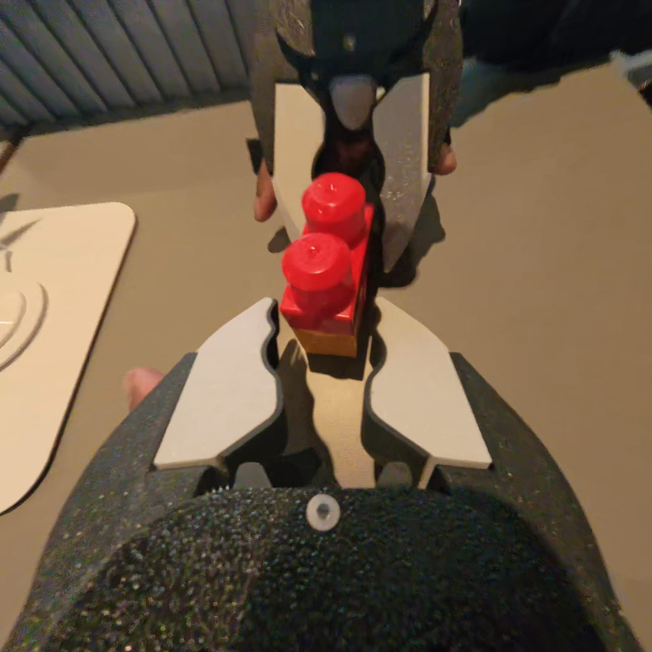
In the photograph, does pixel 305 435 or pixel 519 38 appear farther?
pixel 519 38

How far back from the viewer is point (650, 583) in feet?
0.364

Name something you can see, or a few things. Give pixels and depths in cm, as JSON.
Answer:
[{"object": "red two-stud block", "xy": [317, 267], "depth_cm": 9.7}, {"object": "white mat", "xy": [50, 316], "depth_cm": 19.7}, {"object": "grey slatted crate", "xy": [103, 49], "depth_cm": 26.1}, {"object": "orange block", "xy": [328, 343], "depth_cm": 14.3}]

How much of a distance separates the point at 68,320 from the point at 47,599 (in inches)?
8.24

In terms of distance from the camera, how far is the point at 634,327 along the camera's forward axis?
15.0 cm

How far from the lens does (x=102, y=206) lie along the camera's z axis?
239mm

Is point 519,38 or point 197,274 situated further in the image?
point 519,38

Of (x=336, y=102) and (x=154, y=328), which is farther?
(x=154, y=328)

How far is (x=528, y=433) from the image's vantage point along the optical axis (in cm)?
6.7

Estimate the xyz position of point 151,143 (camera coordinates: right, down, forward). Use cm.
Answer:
(-17.2, -18.0, 27.3)

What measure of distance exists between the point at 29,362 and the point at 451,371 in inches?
10.03

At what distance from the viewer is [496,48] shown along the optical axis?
0.238m

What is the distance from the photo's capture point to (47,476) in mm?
156

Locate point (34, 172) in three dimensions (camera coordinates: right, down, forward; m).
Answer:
(-0.290, -0.153, 0.276)

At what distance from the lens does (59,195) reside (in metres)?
0.257

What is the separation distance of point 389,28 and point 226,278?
0.157 m

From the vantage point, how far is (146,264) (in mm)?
211

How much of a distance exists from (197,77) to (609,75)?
37.7 centimetres
